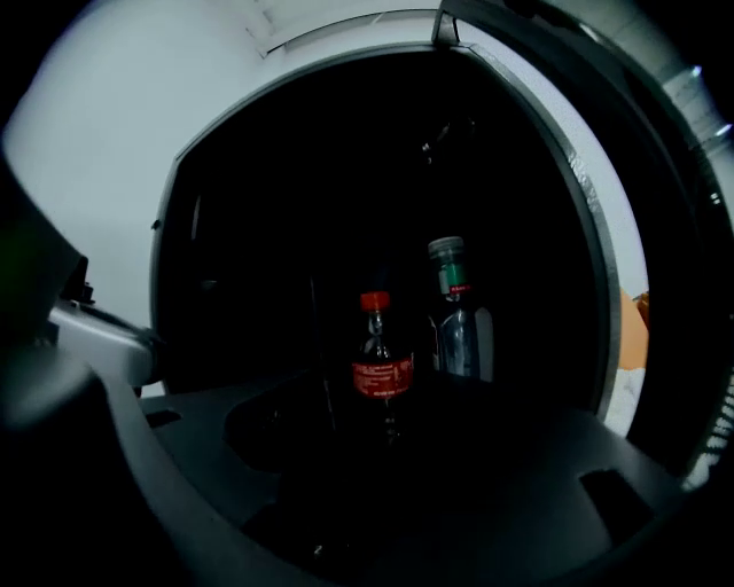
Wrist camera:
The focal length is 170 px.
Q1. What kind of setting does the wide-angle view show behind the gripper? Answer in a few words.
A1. A dark, box-like interior

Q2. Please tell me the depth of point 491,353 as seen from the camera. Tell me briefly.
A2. Looks like 0.143 meters.

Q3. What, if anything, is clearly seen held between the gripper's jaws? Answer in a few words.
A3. Nothing that can be seen

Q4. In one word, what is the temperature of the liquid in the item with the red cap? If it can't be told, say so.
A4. Unknown

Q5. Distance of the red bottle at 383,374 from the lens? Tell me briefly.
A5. About 0.134 meters.

